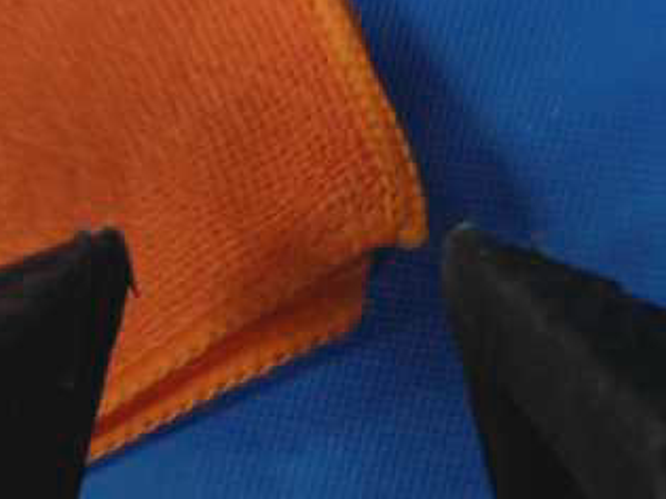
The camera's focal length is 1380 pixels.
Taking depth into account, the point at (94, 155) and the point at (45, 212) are 1 cm apart.
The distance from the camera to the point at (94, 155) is 18 cm.
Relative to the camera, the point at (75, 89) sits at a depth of 19 cm.
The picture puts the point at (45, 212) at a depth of 19 cm.
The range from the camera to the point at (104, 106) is 18 cm.
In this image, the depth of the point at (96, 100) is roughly 19 cm.
